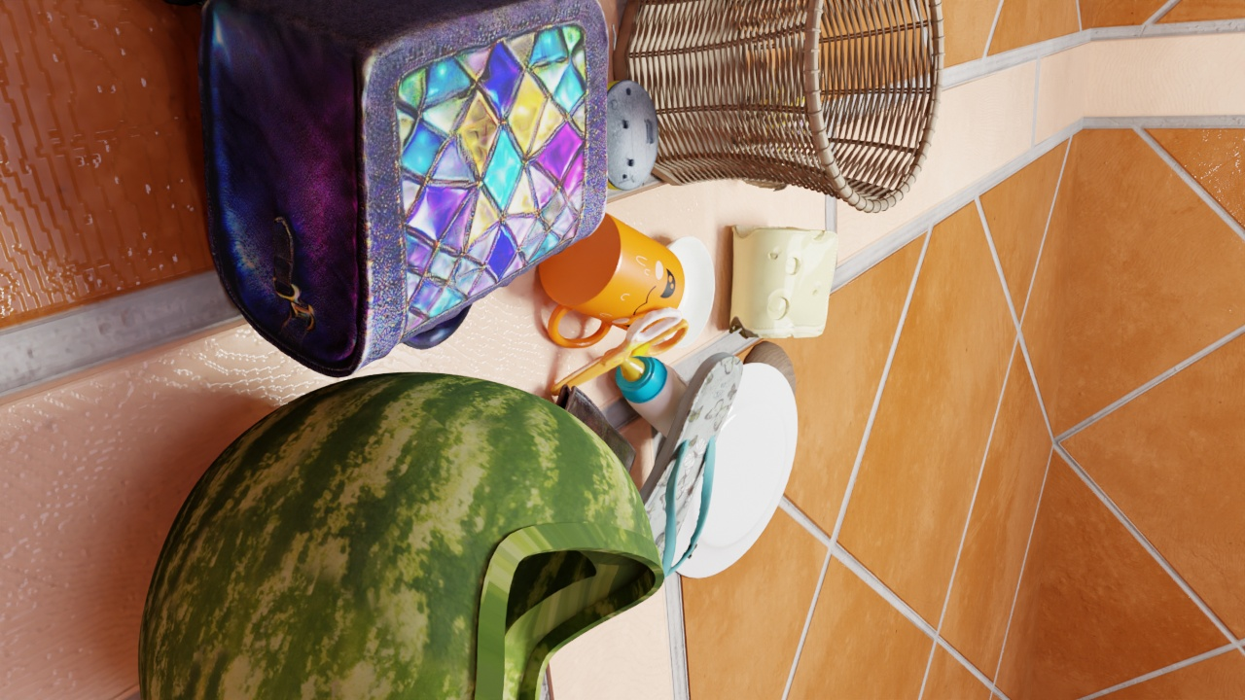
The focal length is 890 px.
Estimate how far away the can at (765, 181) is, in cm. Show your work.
Opposite edges: (805, 121), (744, 182)
True span parallel to the image plane ≈ 8.7 cm
Span in the image = √((805 − 744)² + (182 − 121)²) = 86 px
Distance = focal length × true span / span in the image = 890 × 8.7 / 86 = 90.0 cm
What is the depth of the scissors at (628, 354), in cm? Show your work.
Opposite edges: (558, 394), (668, 308)
True span parallel to the image plane ≈ 11.4 cm
Span in the image = √((668 − 558)² + (394 − 308)²) = 140 px
Distance = focal length × true span / span in the image = 890 × 11.4 / 140 = 72.5 cm
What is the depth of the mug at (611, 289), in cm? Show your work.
Opposite edges: (546, 329), (682, 268)
True span parallel to the image plane ≈ 11.9 cm
Span in the image = √((682 − 546)² + (329 − 268)²) = 149 px
Distance = focal length × true span / span in the image = 890 × 11.9 / 149 = 71.1 cm
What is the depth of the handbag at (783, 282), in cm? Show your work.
Opposite edges: (783, 227), (783, 338)
True span parallel to the image plane ≈ 11.6 cm
Span in the image = 338 − 227 = 111 px
Distance = focal length × true span / span in the image = 890 × 11.6 / 111 = 93.0 cm
